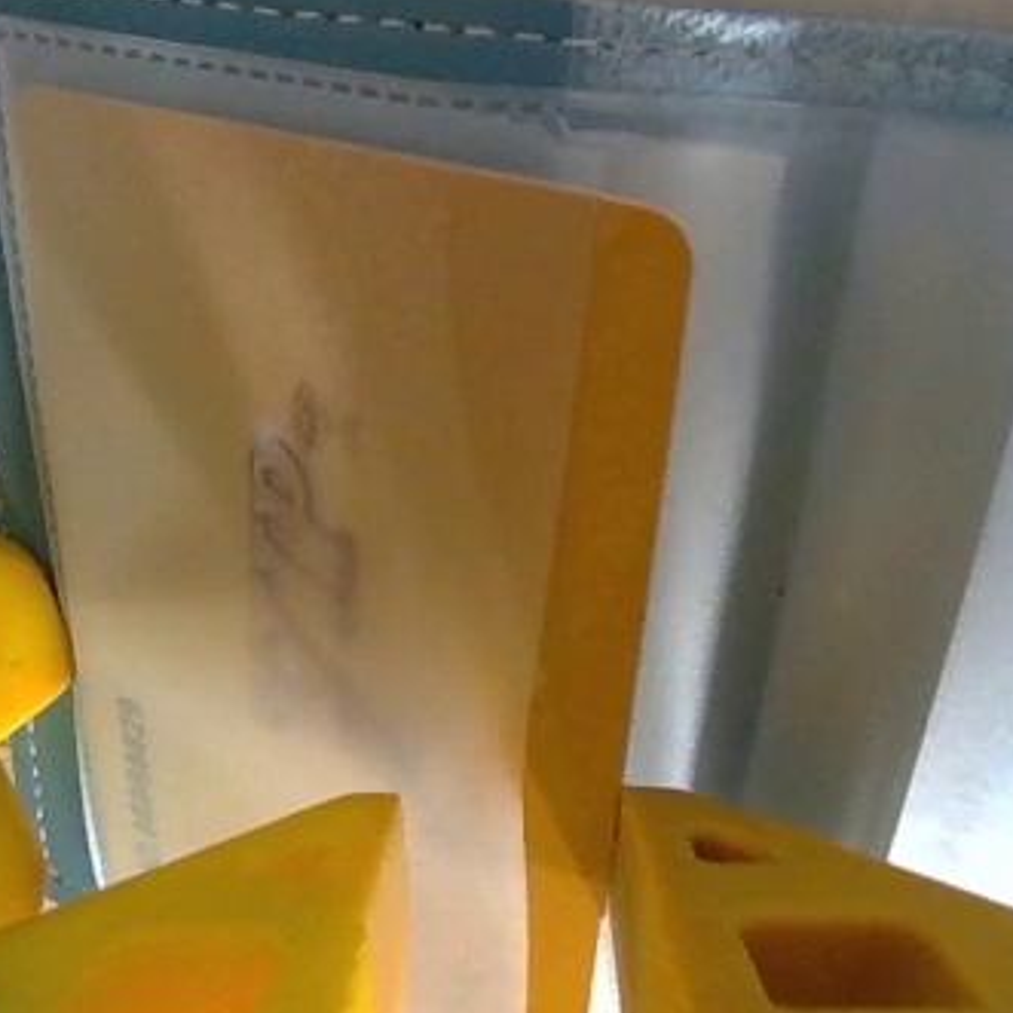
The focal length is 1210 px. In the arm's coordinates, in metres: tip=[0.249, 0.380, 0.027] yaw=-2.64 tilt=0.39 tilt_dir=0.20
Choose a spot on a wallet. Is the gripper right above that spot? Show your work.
Wallet: at (922, 445)
Spot straight below the gripper: (520, 828)
Gap right in the picture ≈ 0.026 m
Gap up in the picture ≈ 0.033 m
Picture right, in the arm's axes = (cos(yaw), sin(yaw)) = (cos(-2.64), sin(-2.64)) = (-0.877, -0.481)
Picture up, in the arm's axes = (-sin(yaw), cos(yaw)) = (0.481, -0.877)
Move = gap right × picture right + gap up × picture up = 0.026 × (-0.877, -0.481) + 0.033 × (0.481, -0.877) = (-0.007, -0.041) m
Target = tip + move = (0.249, 0.380) + (-0.007, -0.041) = (0.242, 0.339) m
Distance to move = √((-0.007)² + (-0.041)²) = 0.042 m
Lined up (within 0.02 m)? 0.042 ≥ 0.02, so no
